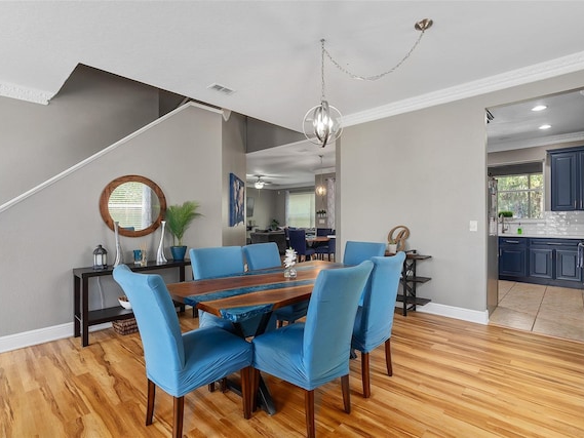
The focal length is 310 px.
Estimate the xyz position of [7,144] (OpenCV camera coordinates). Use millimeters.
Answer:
(-3288, -866, 3655)

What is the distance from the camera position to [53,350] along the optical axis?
296 centimetres

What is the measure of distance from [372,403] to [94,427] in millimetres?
1698

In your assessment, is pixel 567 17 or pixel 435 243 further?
pixel 435 243

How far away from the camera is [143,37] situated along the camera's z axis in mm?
2597

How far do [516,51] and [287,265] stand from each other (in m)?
2.88

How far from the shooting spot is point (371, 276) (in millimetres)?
2072

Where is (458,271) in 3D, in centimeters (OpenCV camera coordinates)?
(200, 63, 369)

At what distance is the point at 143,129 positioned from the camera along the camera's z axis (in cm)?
385

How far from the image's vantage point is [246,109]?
432 centimetres

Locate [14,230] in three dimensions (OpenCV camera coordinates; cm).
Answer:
(-266, 11, 303)

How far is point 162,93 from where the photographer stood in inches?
224

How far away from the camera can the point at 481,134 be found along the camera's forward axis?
3512 mm

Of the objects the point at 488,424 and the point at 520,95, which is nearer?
the point at 488,424

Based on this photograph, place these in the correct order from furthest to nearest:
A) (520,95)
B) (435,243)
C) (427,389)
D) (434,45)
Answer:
1. (435,243)
2. (520,95)
3. (434,45)
4. (427,389)

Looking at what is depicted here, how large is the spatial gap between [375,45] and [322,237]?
18.2 feet

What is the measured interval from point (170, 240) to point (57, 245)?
1.20 metres

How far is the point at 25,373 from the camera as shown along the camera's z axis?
251 centimetres

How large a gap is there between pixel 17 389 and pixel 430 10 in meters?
4.10

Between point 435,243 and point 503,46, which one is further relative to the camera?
point 435,243

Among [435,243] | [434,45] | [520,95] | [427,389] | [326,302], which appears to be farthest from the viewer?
[435,243]

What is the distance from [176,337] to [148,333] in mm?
217

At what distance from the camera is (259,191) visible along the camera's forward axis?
1337cm
